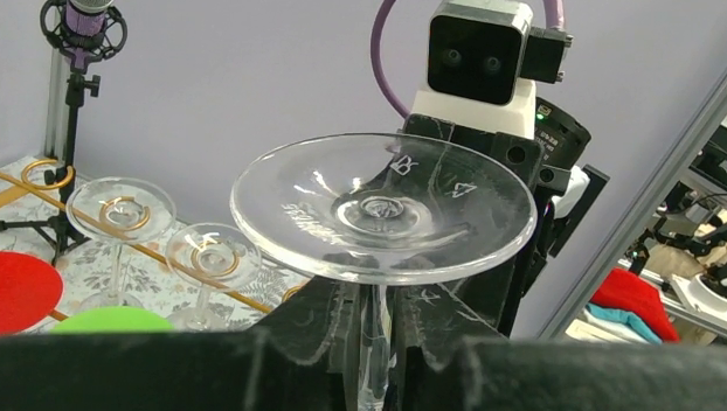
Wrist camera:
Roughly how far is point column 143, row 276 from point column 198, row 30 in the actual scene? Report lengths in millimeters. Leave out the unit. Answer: 413
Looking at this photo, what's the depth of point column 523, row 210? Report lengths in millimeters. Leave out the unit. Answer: 113
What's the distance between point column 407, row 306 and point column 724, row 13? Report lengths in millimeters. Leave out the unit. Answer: 821
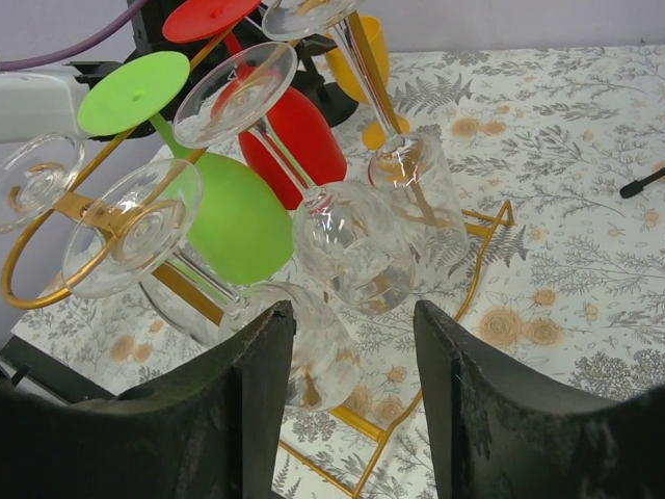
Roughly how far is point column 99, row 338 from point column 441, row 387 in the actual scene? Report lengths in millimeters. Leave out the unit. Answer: 681
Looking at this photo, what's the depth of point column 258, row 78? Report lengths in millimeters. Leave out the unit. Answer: 215
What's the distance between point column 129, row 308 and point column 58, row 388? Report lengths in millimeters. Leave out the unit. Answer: 140
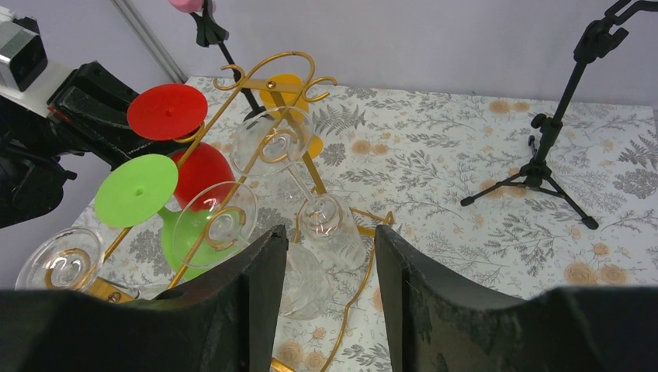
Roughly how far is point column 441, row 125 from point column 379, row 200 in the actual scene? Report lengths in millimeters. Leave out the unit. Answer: 214
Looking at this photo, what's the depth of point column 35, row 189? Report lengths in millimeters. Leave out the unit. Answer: 369
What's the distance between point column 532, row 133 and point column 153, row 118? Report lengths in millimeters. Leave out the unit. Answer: 631
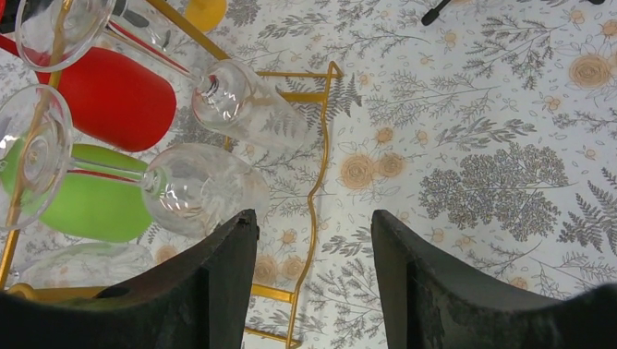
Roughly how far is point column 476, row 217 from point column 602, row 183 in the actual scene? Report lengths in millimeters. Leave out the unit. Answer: 129
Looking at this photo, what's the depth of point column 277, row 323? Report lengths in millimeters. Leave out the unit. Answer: 484
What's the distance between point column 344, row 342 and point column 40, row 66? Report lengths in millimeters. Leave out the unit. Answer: 394
